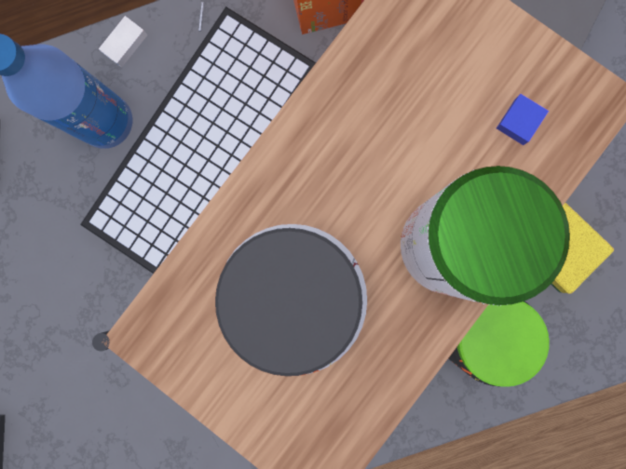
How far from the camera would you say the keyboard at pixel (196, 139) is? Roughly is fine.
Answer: 631 mm
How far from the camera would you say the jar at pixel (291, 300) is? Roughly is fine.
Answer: 281 mm
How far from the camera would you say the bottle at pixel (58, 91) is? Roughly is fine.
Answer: 496 mm
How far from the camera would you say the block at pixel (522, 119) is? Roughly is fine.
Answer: 373 mm
